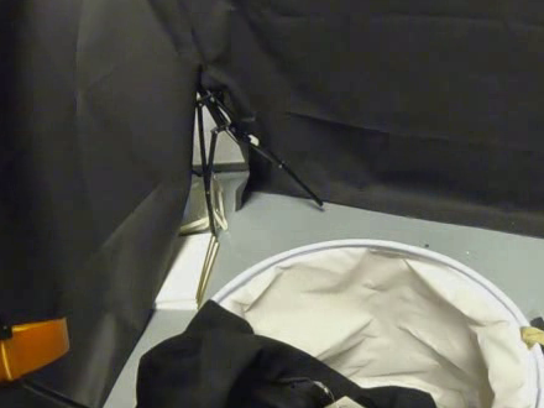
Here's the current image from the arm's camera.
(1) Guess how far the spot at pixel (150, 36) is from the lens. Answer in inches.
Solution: about 34.0 inches
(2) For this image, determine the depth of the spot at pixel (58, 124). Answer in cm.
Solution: about 85.8 centimetres
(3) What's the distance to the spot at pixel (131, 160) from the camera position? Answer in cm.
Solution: about 94.7 centimetres
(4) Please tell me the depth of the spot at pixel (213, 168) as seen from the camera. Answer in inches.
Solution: about 44.4 inches
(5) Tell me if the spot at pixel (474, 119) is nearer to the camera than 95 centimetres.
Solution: yes
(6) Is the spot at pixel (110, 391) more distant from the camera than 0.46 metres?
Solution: yes
